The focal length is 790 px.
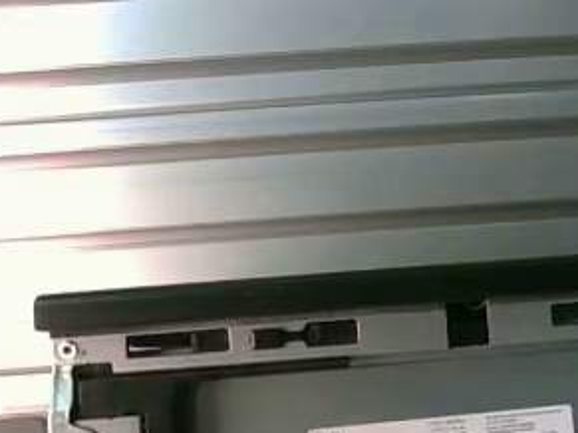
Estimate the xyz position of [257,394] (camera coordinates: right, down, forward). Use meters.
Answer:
(-0.009, 0.048, 0.213)

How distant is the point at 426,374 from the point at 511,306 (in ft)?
0.098

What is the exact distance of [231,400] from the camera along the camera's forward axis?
21.4cm

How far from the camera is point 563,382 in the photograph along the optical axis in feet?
0.669

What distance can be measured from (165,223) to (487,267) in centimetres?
21.7

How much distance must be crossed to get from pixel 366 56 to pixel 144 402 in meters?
0.232

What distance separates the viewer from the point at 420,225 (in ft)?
1.220

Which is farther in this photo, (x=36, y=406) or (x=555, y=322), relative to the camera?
(x=36, y=406)

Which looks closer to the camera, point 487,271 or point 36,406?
point 487,271

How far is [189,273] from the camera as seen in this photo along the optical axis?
382mm

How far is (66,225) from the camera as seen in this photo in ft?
1.292

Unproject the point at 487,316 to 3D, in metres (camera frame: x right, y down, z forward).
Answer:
(0.052, 0.026, 0.201)

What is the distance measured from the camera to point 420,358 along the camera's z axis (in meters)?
0.208

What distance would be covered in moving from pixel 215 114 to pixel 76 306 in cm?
19.7

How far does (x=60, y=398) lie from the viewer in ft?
0.683

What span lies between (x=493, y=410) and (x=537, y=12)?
0.241 m

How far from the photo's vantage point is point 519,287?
0.199 meters

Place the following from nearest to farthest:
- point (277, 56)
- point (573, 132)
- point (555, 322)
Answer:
point (555, 322) < point (573, 132) < point (277, 56)

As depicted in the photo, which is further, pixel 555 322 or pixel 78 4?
pixel 78 4

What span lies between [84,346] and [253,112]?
200 millimetres

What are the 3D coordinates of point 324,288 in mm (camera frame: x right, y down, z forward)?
(9, 19, 205)

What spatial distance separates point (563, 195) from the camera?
36.5 centimetres

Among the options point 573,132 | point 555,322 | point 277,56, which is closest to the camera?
point 555,322
